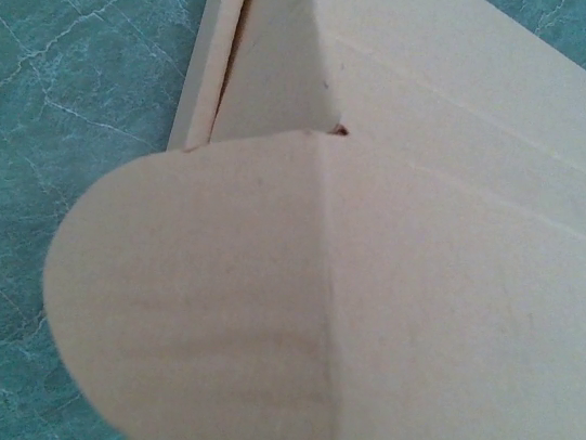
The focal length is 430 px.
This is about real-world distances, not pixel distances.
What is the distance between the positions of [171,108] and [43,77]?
0.121 ft

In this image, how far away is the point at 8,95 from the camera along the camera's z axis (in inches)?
4.54

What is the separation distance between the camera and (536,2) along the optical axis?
222 mm

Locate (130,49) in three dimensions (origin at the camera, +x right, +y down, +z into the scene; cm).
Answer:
(-5.0, -5.3, 13.1)

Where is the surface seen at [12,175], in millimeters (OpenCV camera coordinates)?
(-79, -13, 115)

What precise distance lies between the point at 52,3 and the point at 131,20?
0.86 inches

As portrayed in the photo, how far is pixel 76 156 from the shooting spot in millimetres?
123

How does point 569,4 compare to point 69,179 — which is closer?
point 69,179

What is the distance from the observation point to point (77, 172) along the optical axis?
123 mm

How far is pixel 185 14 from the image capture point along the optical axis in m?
0.139

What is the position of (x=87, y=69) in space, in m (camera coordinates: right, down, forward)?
(-0.061, -0.045, 0.125)

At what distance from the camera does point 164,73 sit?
0.136 meters

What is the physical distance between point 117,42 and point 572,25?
0.768ft

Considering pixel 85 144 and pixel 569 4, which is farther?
pixel 569 4

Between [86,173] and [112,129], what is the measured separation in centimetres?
1.6

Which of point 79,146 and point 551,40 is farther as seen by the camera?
point 551,40

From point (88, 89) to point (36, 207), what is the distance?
0.038 metres

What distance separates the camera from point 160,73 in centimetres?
13.5

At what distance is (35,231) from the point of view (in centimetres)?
11.8

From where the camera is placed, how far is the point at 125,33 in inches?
5.12

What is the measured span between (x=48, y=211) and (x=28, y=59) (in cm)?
4.3
